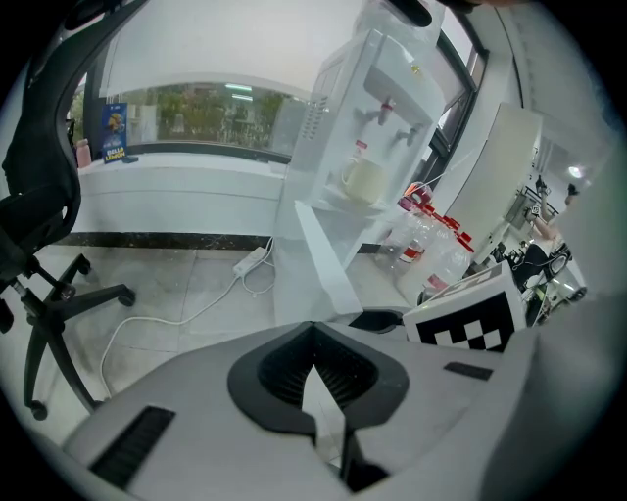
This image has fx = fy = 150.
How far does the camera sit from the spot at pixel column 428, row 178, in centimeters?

118.9

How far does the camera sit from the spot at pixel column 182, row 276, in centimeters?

48.8

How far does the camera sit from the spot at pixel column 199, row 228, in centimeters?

55.0

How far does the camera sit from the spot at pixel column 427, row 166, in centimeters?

114.6

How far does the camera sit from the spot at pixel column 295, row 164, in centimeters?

43.8

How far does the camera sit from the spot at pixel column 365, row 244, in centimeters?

101.5

